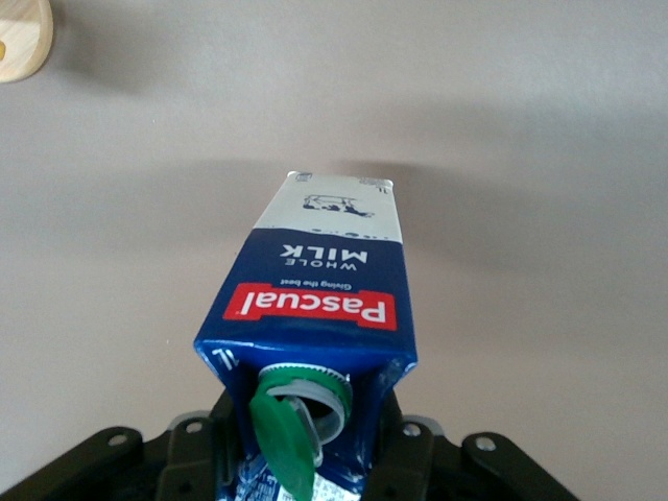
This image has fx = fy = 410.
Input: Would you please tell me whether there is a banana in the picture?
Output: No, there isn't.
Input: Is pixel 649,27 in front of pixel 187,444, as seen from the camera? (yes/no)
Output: No.
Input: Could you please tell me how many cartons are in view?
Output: One carton.
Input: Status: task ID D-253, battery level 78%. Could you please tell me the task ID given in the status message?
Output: The task ID is D-253.
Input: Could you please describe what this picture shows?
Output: A gripper is holding a blue and white Pascual whole milk carton with its green cap flipped open, above a plain greyish surface.
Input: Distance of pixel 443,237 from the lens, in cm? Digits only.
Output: 45.1
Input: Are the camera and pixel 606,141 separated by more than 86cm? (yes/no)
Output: No.
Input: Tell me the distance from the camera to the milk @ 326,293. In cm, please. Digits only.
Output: 14.1
